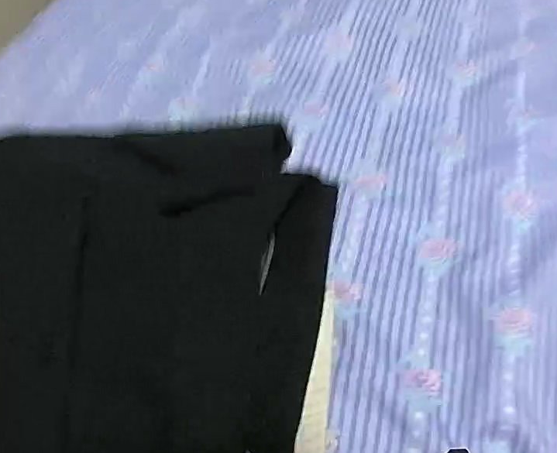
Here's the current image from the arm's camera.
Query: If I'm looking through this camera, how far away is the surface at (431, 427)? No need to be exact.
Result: About 22 centimetres
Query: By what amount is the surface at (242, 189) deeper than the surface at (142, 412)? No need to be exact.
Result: About 7 centimetres
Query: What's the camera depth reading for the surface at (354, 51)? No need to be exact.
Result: About 39 centimetres
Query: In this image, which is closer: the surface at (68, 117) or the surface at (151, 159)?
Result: The surface at (151, 159)
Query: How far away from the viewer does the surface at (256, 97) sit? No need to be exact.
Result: About 37 centimetres
